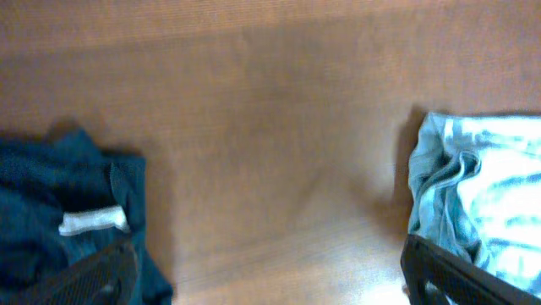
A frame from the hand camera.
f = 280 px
Q1. how far in front of the tool tip is the cloth at pixel (476, 158), along the approach
[cm] Round it. Use a full sentence.
A1. Along where the gripper points, the separation between its tips and the cloth at pixel (476, 158) is 18 centimeters.

Q2. I want to know the distance between the gripper fingertips and the navy garment at pixel (61, 178). [cm] Round it. Use a full sentence.
A2. The gap between the jaw tips and the navy garment at pixel (61, 178) is about 26 centimeters.

Q3. Side offset from my fingertips to the cloth at pixel (476, 158) (cm)? Round it. Use a full sentence.
A3. The TCP must translate sideways to align with the cloth at pixel (476, 158), by 21 centimeters right.

